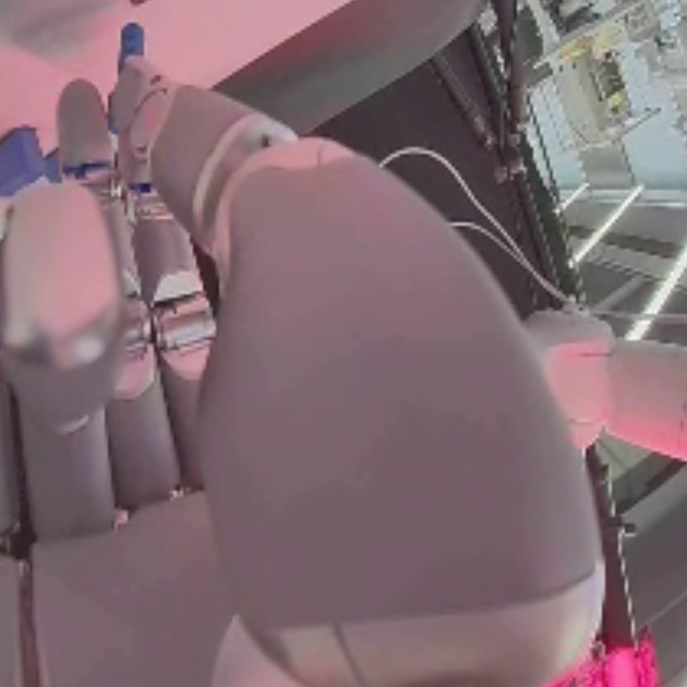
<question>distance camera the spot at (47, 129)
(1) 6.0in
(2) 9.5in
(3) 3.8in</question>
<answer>(1) 6.0in</answer>
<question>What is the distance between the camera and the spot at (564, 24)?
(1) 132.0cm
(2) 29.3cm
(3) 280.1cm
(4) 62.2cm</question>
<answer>(3) 280.1cm</answer>
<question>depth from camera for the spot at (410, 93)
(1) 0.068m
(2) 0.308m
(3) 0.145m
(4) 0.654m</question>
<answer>(4) 0.654m</answer>
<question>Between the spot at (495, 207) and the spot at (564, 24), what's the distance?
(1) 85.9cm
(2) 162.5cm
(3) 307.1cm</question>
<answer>(3) 307.1cm</answer>
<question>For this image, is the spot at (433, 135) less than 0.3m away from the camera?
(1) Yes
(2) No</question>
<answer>(2) No</answer>
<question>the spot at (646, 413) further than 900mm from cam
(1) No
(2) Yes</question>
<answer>(1) No</answer>
